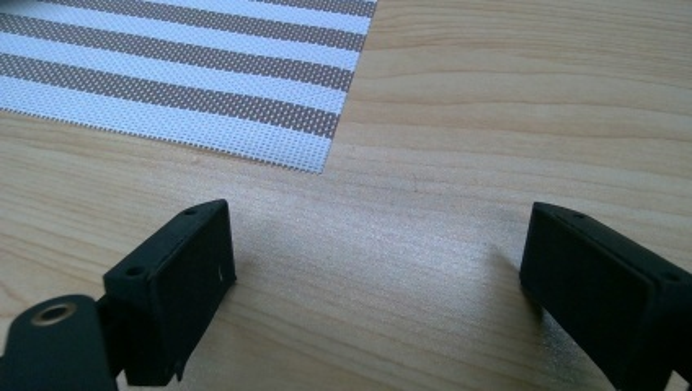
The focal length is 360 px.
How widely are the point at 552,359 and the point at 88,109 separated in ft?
0.56

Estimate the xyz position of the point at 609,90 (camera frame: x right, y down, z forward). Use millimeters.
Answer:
(102, -41, 136)

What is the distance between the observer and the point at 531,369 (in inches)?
3.55

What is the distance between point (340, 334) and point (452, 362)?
30mm

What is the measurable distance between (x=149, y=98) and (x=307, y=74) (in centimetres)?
6.1

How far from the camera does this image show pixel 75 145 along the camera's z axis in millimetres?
124

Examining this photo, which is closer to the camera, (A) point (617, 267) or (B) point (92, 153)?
(A) point (617, 267)

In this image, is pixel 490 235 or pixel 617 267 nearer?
pixel 617 267

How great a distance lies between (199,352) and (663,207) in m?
0.14

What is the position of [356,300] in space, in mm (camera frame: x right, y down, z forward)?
(3, 29, 98)

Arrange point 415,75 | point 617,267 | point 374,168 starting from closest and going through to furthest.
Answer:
point 617,267 < point 374,168 < point 415,75

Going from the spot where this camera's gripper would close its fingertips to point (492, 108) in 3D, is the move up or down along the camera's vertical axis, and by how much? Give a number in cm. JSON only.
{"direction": "up", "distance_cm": 3.9}

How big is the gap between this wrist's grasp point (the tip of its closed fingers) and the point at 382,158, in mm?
21

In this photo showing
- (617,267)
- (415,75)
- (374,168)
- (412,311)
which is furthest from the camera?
(415,75)

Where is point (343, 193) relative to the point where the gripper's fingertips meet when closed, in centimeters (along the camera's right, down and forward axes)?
(-0.9, -0.7, 0.2)

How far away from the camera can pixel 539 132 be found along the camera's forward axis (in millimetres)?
126

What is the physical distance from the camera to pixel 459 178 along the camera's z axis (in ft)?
0.38

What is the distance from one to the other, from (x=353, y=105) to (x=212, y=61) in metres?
0.06

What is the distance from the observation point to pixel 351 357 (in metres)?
0.09

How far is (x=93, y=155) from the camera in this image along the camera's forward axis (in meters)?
0.12

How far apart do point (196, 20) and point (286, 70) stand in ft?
0.17

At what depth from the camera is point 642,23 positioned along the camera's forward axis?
0.15 meters

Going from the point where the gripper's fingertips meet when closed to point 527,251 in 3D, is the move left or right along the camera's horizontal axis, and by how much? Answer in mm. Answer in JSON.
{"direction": "right", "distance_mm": 35}

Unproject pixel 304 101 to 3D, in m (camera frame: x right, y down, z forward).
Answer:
(-0.015, -0.035, 0.132)

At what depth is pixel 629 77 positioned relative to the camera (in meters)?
0.14

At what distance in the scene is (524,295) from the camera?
0.10 meters

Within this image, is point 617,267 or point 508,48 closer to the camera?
point 617,267
